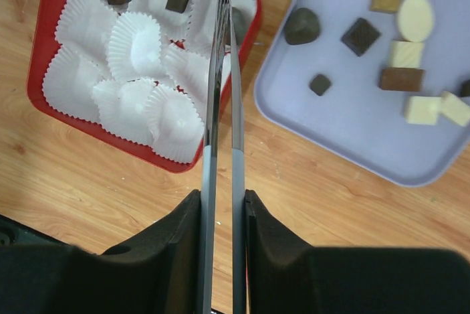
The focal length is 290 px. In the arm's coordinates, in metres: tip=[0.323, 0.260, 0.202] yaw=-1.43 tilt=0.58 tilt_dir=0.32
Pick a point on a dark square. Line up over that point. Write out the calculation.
Dark square: pixel (361, 36)
Going straight down, the gripper lands at: (250, 128)
Error right in the image ≈ 0.104 m
Error up in the image ≈ 0.094 m
Image right, in the arm's axes = (cos(yaw), sin(yaw)) = (cos(-1.43), sin(-1.43)) = (0.140, -0.990)
Image up, in the arm's axes = (-sin(yaw), cos(yaw)) = (0.990, 0.140)
Move = error right · image right + error up · image up = 0.104 · (0.140, -0.990) + 0.094 · (0.990, 0.140) = (0.108, -0.090) m
New position = tip + move = (0.323, 0.260) + (0.108, -0.090) = (0.431, 0.170) m
Length of the move = √(0.108² + (-0.090)²) = 0.141 m
Already lined up (within 0.02 m)? 0.141 ≥ 0.02, so no
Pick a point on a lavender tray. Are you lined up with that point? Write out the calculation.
Lavender tray: pixel (351, 120)
Going straight down, the gripper lands at: (250, 128)
Error right in the image ≈ 0.108 m
Error up in the image ≈ 0.013 m
Image right, in the arm's axes = (cos(yaw), sin(yaw)) = (cos(-1.43), sin(-1.43)) = (0.140, -0.990)
Image up, in the arm's axes = (-sin(yaw), cos(yaw)) = (0.990, 0.140)
Move = error right · image right + error up · image up = 0.108 · (0.140, -0.990) + 0.013 · (0.990, 0.140) = (0.028, -0.105) m
New position = tip + move = (0.323, 0.260) + (0.028, -0.105) = (0.351, 0.155) m
Length of the move = √(0.028² + (-0.105)²) = 0.109 m
Lined up (within 0.02 m)? 0.109 ≥ 0.02, so no
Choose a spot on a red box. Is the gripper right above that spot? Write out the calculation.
Red box: pixel (45, 45)
Going straight down, the gripper lands at: (250, 128)
Error right in the image ≈ -0.199 m
Error up in the image ≈ 0.087 m
Image right, in the arm's axes = (cos(yaw), sin(yaw)) = (cos(-1.43), sin(-1.43)) = (0.140, -0.990)
Image up, in the arm's axes = (-sin(yaw), cos(yaw)) = (0.990, 0.140)
Move = error right · image right + error up · image up = -0.199 · (0.140, -0.990) + 0.087 · (0.990, 0.140) = (0.058, 0.209) m
New position = tip + move = (0.323, 0.260) + (0.058, 0.209) = (0.381, 0.469) m
Length of the move = √(0.058² + 0.209²) = 0.217 m
Lined up (within 0.02 m)? 0.217 ≥ 0.02, so no
